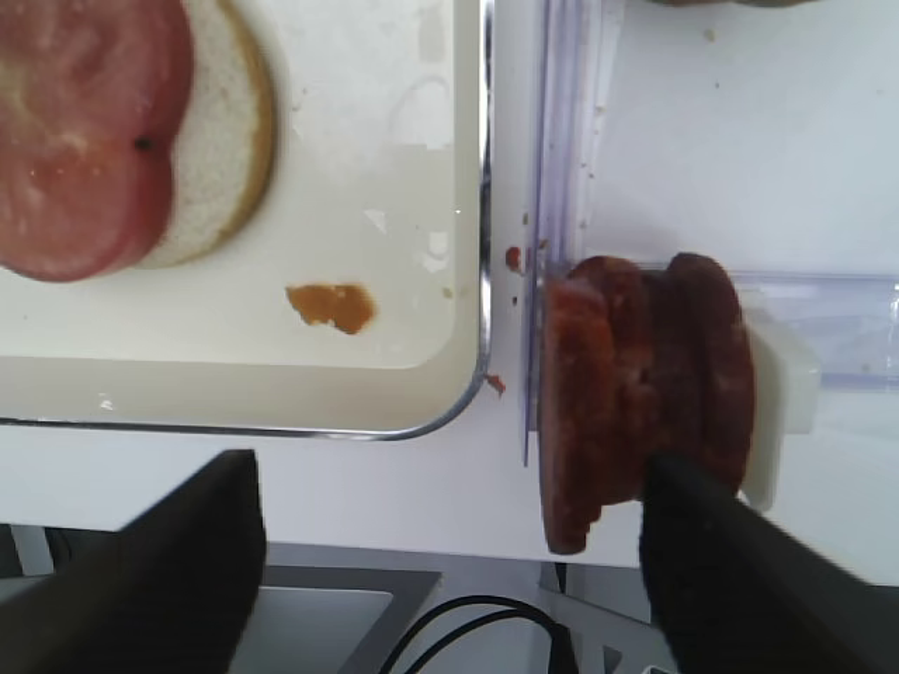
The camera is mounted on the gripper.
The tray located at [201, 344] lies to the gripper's left.
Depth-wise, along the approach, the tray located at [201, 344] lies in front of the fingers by 3.8 inches.
